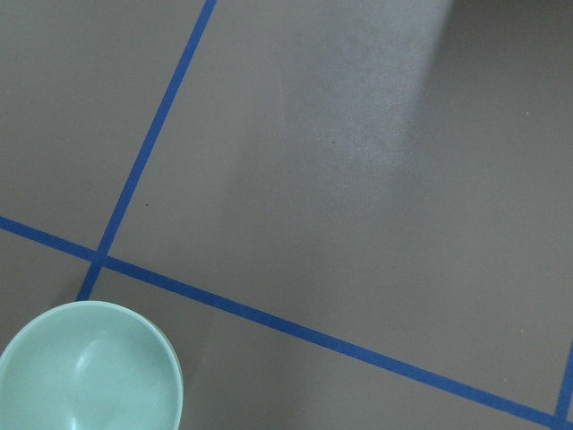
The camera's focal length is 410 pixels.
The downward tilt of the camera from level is 81°.
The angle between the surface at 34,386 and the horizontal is 52°.
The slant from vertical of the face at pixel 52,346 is 34°.
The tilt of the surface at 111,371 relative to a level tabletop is 3°.
